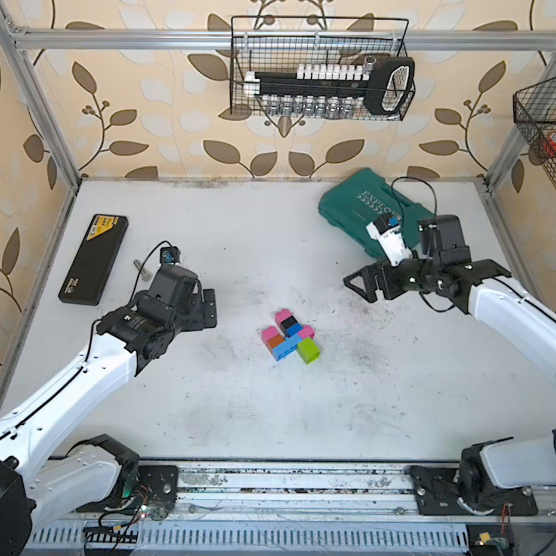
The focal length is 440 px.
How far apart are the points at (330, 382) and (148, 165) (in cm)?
74.5
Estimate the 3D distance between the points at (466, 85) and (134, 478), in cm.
106.3
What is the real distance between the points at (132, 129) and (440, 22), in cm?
75.7
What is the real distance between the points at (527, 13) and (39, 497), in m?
1.165
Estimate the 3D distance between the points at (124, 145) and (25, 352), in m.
0.560
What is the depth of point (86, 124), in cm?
112.1
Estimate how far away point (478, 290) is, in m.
0.595
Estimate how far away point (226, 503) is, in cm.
74.5
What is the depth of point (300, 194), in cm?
121.3
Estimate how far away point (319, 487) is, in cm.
76.5
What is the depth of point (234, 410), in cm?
84.7
